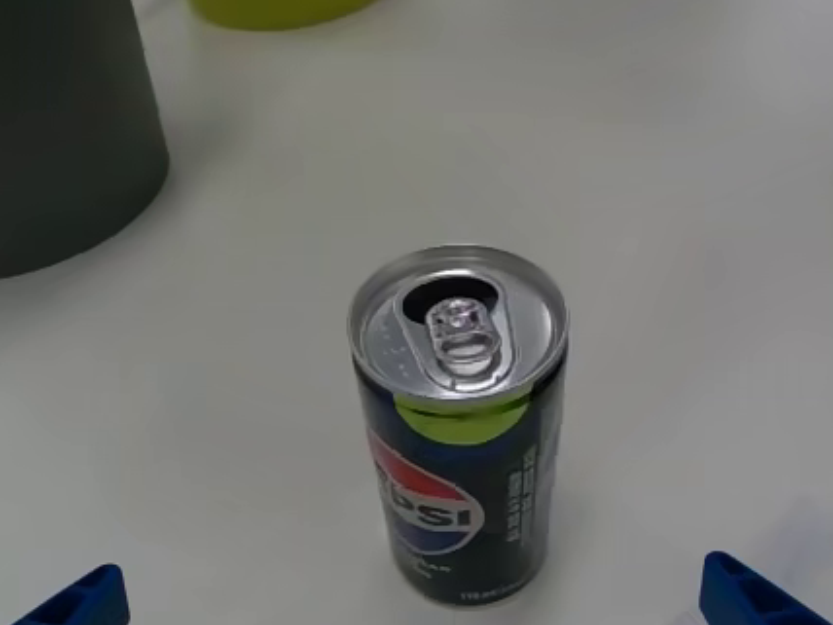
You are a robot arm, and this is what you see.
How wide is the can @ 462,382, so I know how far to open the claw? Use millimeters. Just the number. 49
